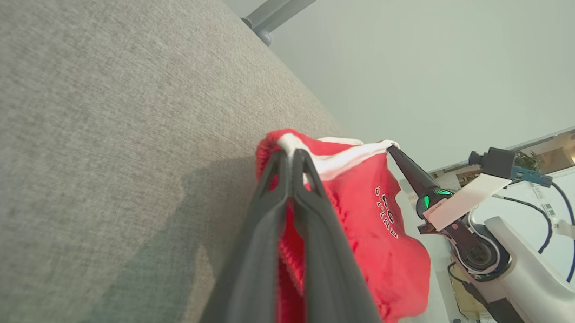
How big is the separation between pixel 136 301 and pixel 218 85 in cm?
12.1

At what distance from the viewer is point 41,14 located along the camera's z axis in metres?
0.09

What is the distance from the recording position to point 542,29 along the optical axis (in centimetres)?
56.7

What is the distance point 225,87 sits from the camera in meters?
0.17

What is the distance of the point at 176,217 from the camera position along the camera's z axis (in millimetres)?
110

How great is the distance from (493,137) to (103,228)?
111.8cm

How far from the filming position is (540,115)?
2.617 ft

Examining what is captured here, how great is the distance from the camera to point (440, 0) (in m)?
0.51

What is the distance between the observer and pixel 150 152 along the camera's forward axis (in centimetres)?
11.0

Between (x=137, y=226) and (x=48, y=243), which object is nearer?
(x=48, y=243)

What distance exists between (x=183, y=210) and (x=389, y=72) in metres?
0.68

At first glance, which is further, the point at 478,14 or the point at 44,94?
the point at 478,14

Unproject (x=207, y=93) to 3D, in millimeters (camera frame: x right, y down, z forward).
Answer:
(-47, -41, 152)

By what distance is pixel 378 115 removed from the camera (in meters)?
0.80

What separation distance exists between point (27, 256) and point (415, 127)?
0.93 metres

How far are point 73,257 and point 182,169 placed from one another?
5.2cm

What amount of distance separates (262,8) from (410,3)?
306mm

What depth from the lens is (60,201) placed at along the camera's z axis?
8.0 centimetres

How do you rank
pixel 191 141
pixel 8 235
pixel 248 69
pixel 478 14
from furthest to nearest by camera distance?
pixel 478 14, pixel 248 69, pixel 191 141, pixel 8 235

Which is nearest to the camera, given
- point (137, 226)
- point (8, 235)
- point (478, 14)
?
point (8, 235)

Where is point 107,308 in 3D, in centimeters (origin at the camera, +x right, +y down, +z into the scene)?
(-5.6, 4.6, 8.2)

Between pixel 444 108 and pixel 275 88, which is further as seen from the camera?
pixel 444 108

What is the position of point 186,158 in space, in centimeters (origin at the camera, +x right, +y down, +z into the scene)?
(-4.8, -0.2, 12.4)
